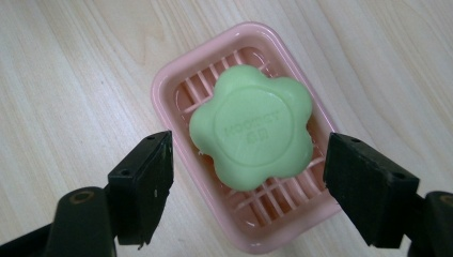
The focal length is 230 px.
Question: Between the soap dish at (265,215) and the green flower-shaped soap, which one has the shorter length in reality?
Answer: green flower-shaped soap

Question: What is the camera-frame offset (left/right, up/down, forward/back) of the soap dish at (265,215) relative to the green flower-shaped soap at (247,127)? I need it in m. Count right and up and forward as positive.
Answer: (0.014, -0.053, 0.030)

